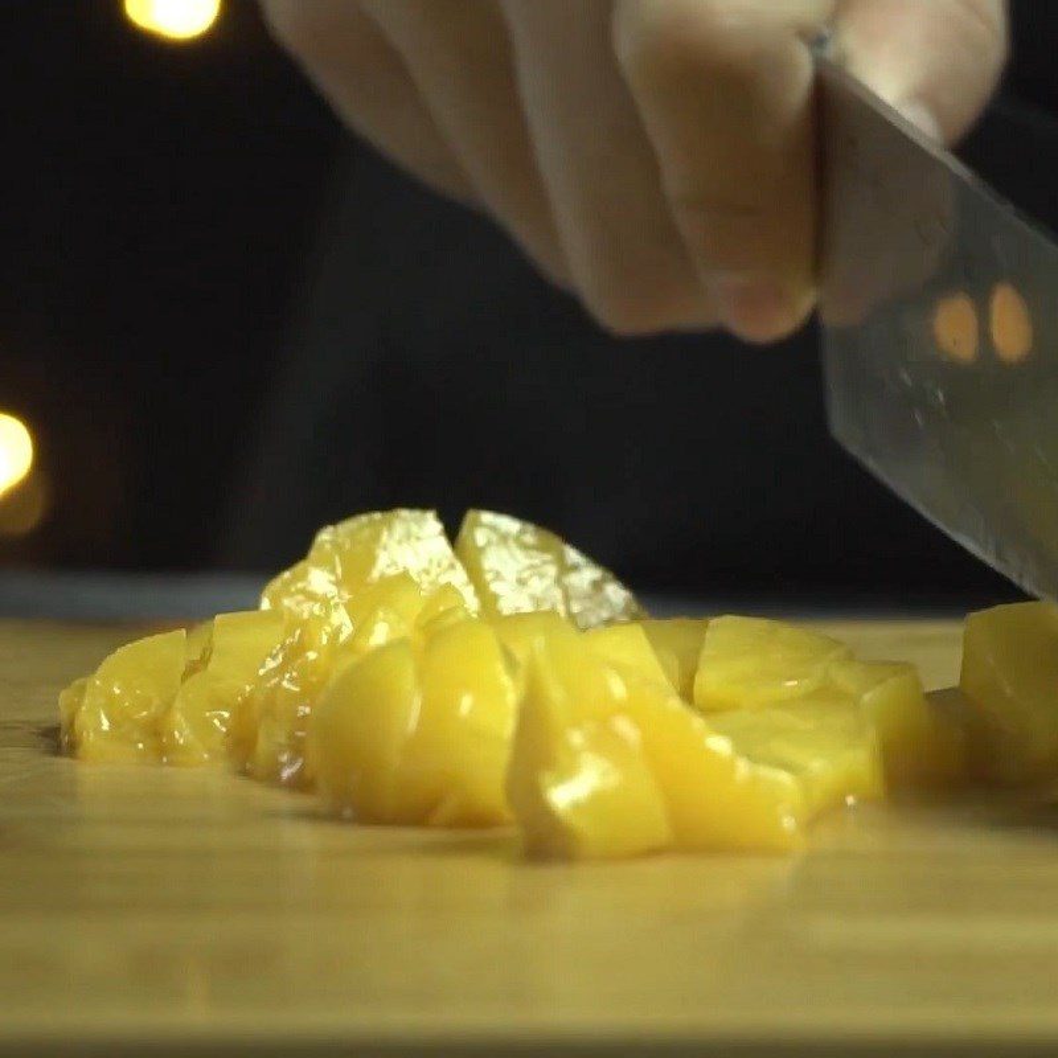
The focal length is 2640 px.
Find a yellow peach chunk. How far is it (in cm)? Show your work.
Location: (369, 562)
Endpoints: (266, 586), (448, 546)
Size in pixels = sqrt((448 - 266)^2 + (586 - 546)^2) = 186 px
Actual size: about 2.6 cm
Distance = focal length * actual size / size in pixels = 2640 * 2.6 / 186 = 36.9 cm
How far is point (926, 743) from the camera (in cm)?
32.2
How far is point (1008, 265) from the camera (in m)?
0.323
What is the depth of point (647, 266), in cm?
43.7
